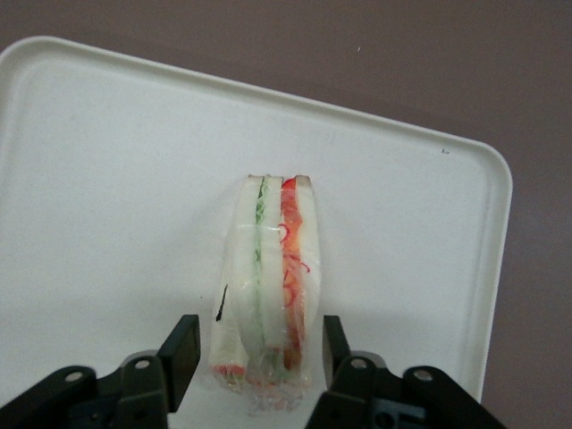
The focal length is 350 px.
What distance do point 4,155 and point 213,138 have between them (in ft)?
0.45

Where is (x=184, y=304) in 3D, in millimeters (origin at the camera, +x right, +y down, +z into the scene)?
(-72, 59, 241)

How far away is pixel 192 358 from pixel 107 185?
0.15 metres

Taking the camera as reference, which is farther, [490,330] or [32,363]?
[490,330]

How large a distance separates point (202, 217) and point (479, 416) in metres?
0.20

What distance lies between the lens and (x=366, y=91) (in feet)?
0.88

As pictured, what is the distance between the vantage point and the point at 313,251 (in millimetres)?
196

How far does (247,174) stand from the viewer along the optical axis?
251 mm

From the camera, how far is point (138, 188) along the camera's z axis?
240 mm

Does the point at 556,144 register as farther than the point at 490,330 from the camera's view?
Yes

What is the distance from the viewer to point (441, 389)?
0.324ft

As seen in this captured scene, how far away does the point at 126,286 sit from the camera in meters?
0.24

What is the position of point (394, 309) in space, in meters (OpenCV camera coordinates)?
(0.081, 0.069, 0.263)

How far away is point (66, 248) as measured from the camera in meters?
0.23

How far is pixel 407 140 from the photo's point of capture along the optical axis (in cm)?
27.1

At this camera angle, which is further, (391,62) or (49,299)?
(391,62)

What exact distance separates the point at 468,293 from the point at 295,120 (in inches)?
7.52

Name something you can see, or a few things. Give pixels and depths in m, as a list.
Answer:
- tray (108, 179): 0.237 m
